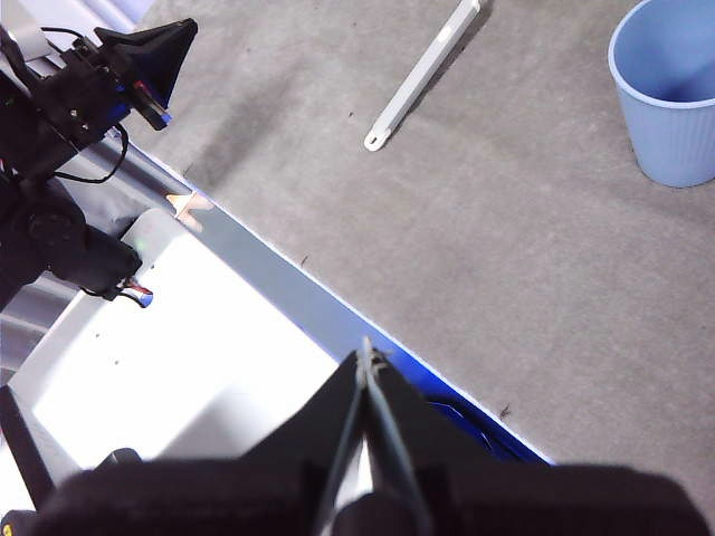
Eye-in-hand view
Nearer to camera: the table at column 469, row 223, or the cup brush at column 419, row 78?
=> The table
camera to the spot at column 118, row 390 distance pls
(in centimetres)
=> Around 53.0 cm
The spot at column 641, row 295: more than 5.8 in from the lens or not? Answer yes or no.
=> Yes
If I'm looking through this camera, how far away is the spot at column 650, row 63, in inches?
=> Around 12.1 in
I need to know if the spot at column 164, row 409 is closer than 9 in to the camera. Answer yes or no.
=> No
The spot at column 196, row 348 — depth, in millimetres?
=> Around 518 mm
